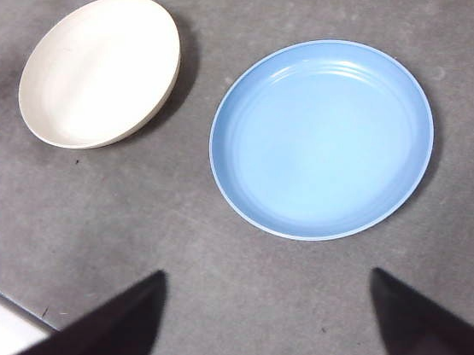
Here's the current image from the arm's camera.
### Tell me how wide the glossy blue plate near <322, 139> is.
19.9 cm

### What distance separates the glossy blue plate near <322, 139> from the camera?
37.0 cm

